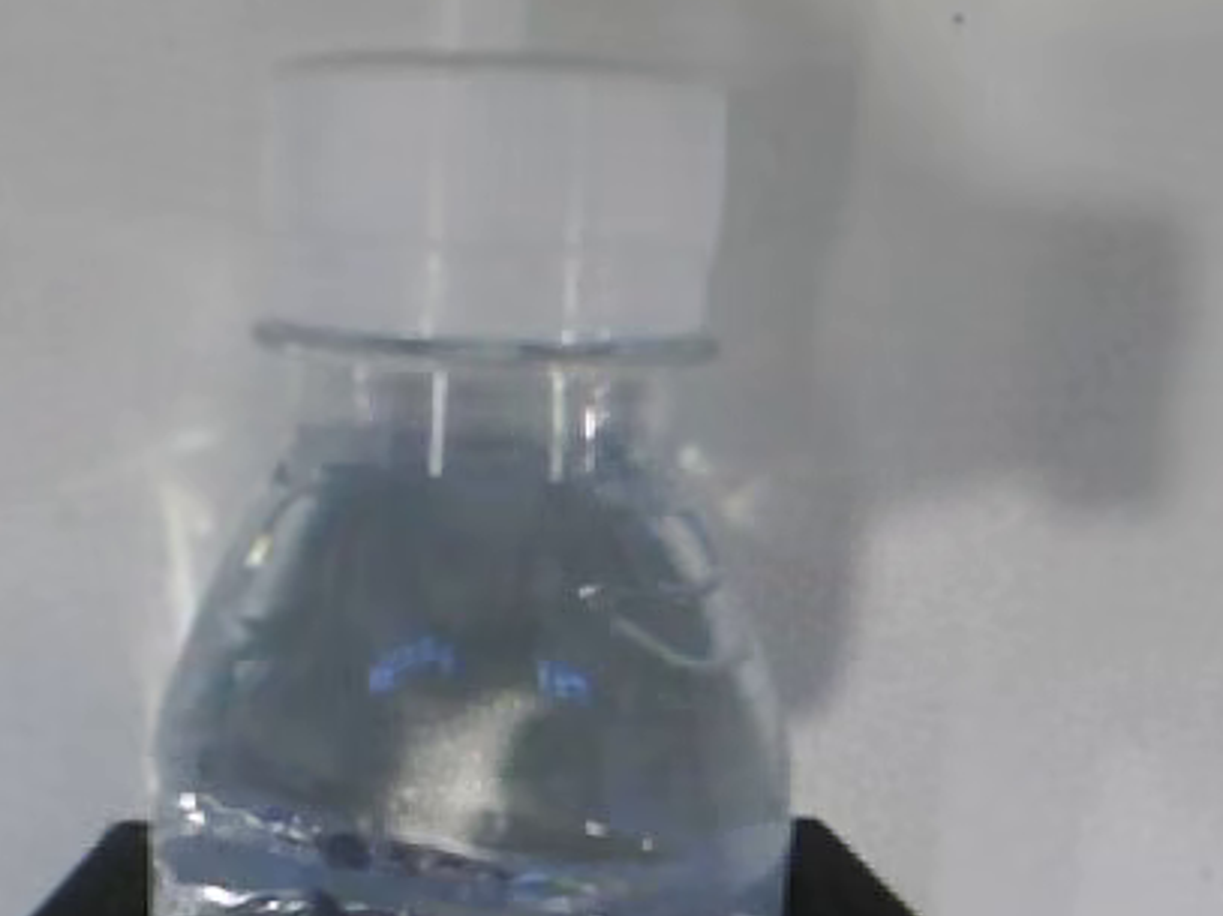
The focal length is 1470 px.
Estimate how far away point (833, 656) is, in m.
0.143
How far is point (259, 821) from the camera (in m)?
0.099
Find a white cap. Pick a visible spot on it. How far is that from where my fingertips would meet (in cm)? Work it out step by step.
Where the fingertips would meet: at (457, 866), depth ≈ 12.1 cm
White cap: at (494, 193), depth ≈ 13.0 cm
Forward = object depth - fingertip depth = 13.0 - 12.1 = 0.9 cm
Right of the fingertips ≈ 0.3 cm
Down from the fingertips ≈ -5.8 cm
Total distance = √(forward² + right² + down²) = √(0.9² + 0.3² + (-5.8)²) = 5.9 cm
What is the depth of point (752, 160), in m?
0.131
